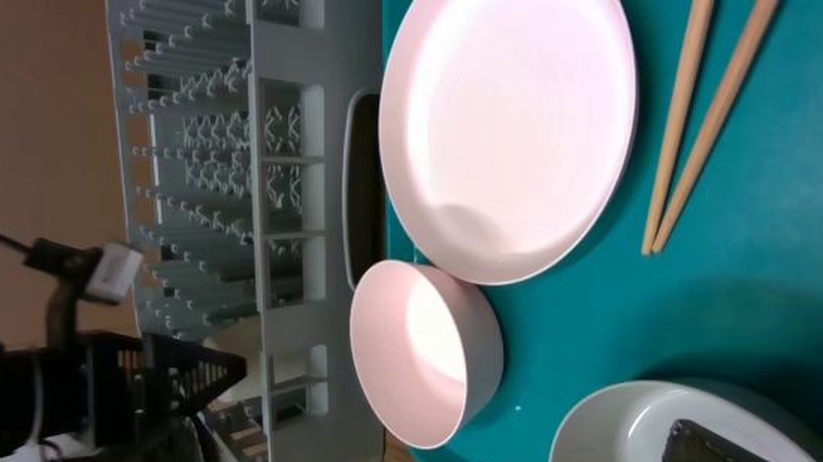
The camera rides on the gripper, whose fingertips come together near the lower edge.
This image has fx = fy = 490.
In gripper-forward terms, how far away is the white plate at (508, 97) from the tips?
Roughly 0.220 m.

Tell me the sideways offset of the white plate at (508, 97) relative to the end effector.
0.044 m right.

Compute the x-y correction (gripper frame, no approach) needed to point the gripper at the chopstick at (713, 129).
0.115 m right, 0.041 m up.

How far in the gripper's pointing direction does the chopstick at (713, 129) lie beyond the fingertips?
Roughly 0.130 m.

